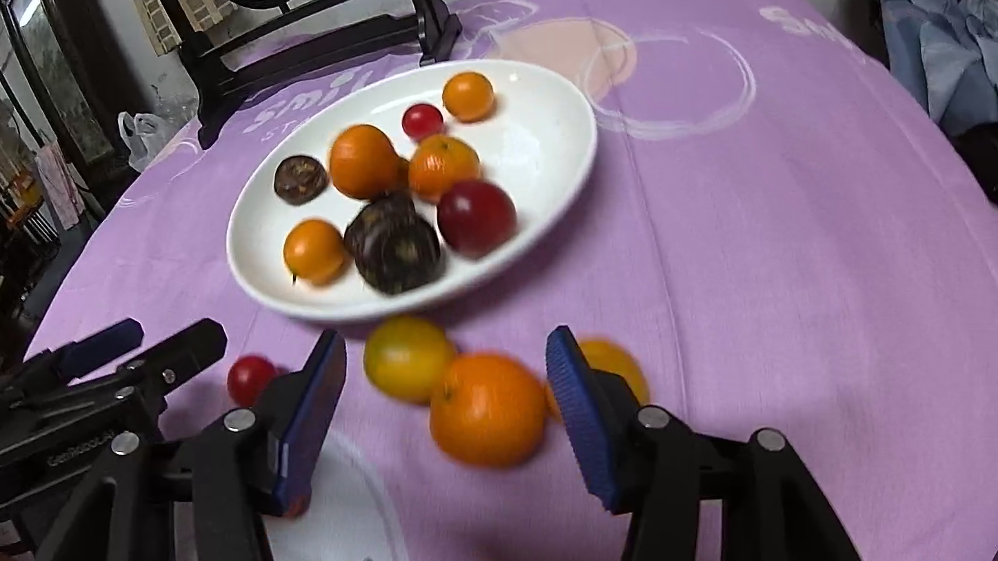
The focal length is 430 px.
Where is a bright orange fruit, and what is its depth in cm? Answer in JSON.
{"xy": [441, 162], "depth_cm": 24.2}
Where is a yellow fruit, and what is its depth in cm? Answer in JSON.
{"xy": [406, 355], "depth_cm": 16.6}
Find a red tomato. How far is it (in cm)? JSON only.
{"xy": [253, 371], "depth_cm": 19.0}
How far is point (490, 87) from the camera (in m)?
0.304
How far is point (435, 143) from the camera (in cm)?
24.8
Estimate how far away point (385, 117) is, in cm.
35.6
